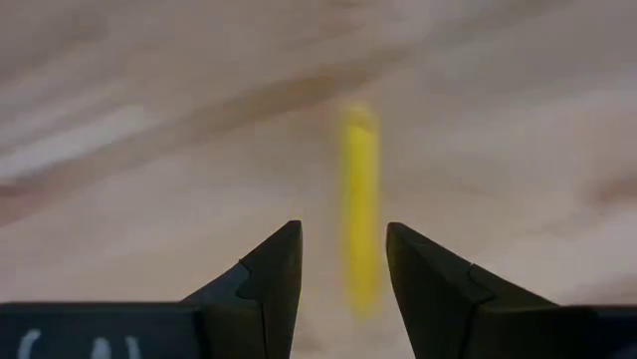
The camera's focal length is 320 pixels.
what move, relative to the hand itself, reaches the marker at (360, 199)

right 0.5 cm, then up 0.6 cm, then forward 1.9 cm

